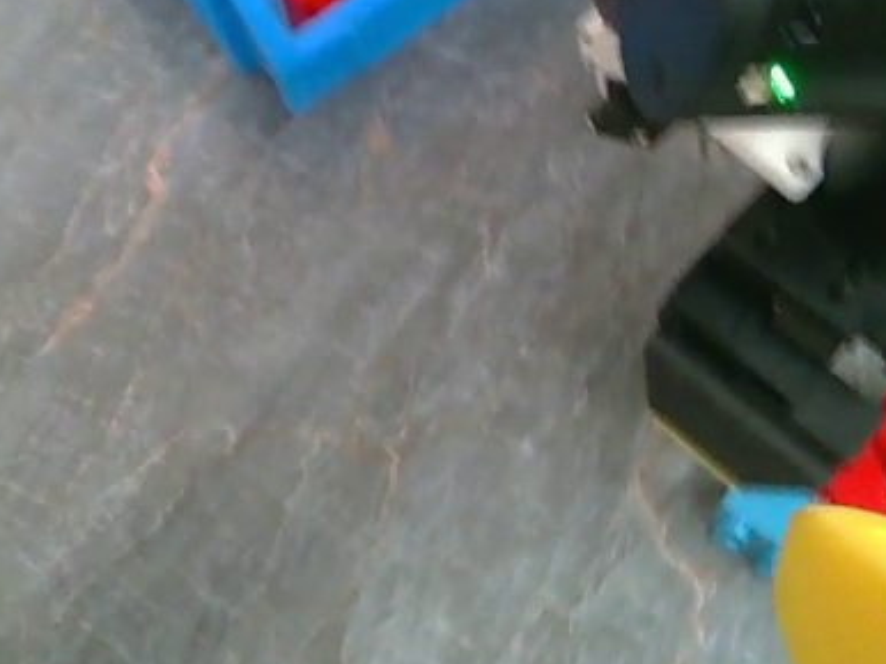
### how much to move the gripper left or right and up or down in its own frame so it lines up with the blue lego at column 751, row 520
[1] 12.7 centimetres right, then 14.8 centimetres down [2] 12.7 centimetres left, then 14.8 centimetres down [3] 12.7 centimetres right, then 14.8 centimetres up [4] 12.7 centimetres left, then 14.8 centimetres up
[1] 12.7 centimetres right, then 14.8 centimetres down

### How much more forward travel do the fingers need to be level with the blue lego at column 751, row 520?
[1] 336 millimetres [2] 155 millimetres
[2] 155 millimetres

